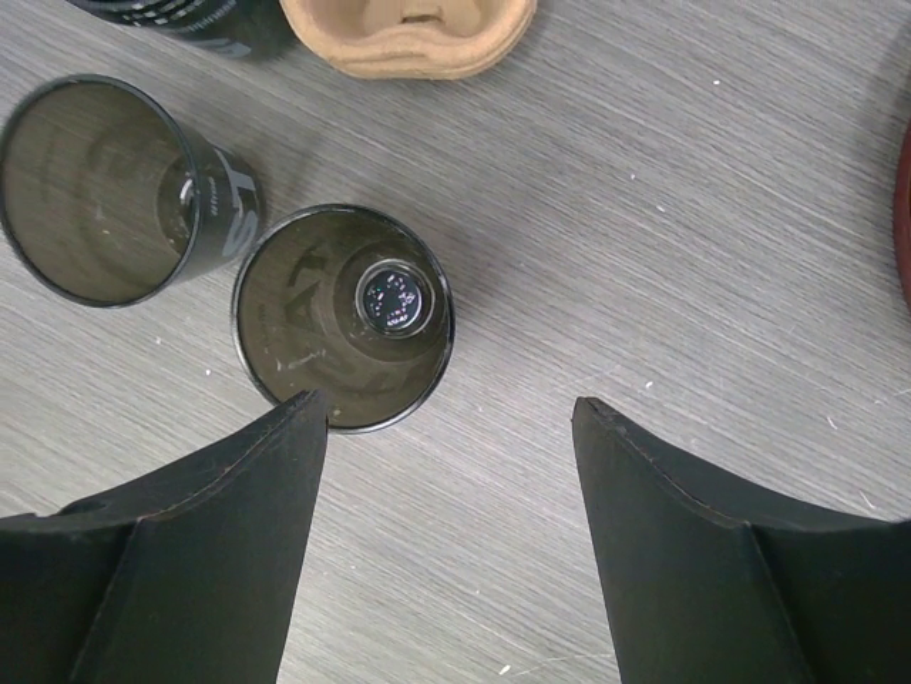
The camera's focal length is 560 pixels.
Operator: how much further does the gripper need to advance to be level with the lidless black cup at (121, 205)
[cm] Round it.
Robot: 15 cm
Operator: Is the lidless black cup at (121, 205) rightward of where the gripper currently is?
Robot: no
